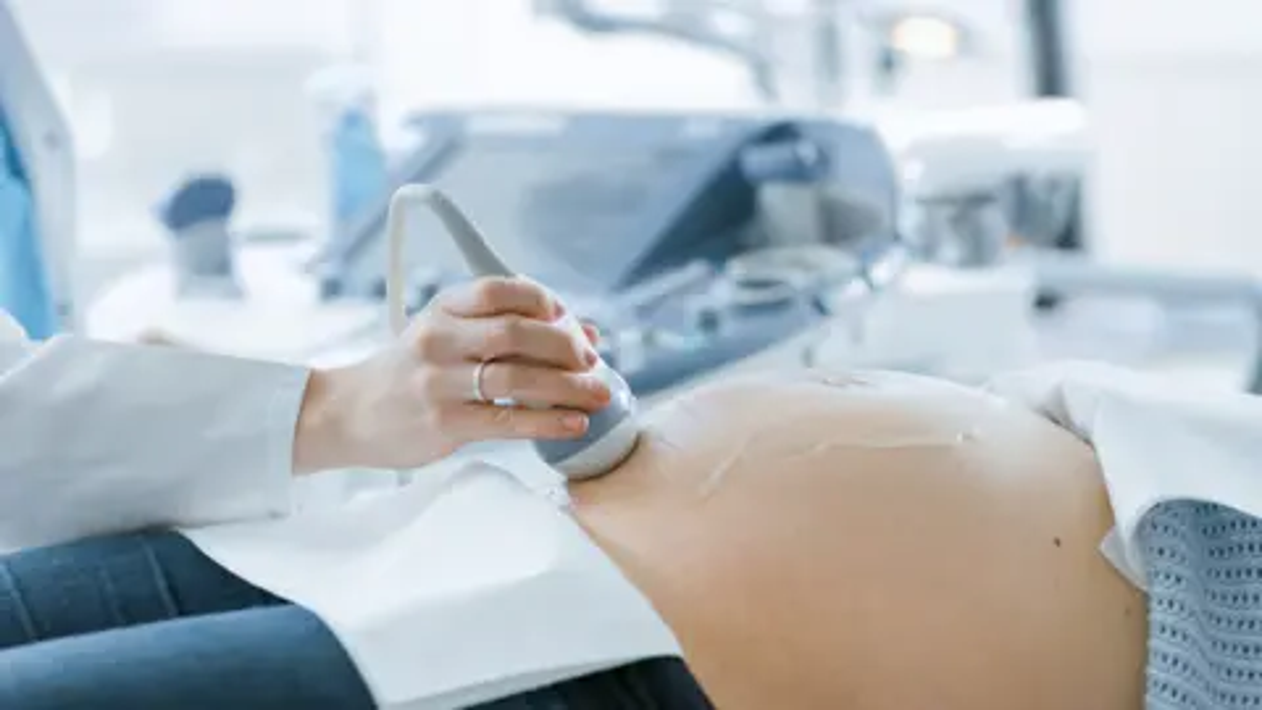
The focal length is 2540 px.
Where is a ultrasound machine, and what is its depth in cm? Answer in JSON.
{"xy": [595, 237], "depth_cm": 206.9}
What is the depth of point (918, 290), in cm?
215.8
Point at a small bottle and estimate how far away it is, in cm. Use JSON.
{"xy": [348, 153], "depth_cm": 234.1}
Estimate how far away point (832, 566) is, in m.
1.26
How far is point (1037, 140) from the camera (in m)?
2.43
